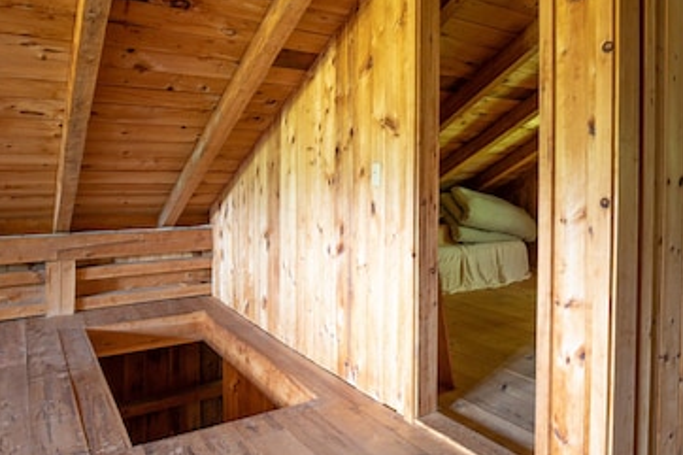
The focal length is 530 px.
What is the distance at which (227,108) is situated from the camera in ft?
10.0

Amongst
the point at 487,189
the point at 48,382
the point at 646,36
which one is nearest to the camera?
the point at 646,36

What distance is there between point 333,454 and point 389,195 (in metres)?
1.05

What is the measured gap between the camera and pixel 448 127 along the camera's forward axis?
4.35 m

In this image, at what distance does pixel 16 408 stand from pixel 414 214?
198 centimetres

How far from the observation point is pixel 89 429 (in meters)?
2.47

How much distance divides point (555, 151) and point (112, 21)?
76.5 inches

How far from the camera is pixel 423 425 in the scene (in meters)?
2.25

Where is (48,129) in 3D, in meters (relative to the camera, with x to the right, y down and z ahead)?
(-1.54, -0.55, 3.16)

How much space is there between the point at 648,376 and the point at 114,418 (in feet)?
7.10

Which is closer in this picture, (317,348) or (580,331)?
(580,331)

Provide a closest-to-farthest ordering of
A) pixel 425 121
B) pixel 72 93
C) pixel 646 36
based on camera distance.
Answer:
1. pixel 646 36
2. pixel 425 121
3. pixel 72 93

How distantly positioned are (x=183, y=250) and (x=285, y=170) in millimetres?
1742

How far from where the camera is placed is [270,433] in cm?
234

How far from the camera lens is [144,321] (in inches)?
166

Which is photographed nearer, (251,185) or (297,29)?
(297,29)

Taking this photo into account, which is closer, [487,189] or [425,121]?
[425,121]

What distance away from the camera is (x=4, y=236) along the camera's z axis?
14.0 feet

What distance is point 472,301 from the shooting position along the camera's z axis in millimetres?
4613

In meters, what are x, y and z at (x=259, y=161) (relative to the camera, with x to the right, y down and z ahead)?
(-0.54, -0.47, 3.83)

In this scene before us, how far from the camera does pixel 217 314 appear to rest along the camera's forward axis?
4334mm

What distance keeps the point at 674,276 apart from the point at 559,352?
47 centimetres

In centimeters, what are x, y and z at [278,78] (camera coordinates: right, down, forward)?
(-34, -86, 308)
